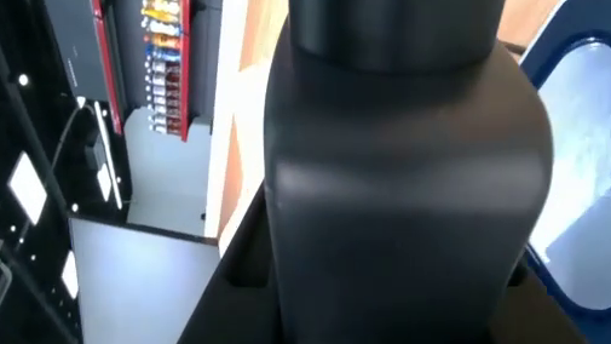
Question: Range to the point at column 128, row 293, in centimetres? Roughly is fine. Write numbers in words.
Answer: seventy-four centimetres

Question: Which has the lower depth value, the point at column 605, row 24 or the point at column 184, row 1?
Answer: the point at column 605, row 24

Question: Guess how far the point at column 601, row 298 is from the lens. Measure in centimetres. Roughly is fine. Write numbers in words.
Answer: twelve centimetres

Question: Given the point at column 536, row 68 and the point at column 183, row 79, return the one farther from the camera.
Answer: the point at column 183, row 79

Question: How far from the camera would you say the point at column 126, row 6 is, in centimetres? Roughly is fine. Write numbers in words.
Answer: two hundred twenty-three centimetres

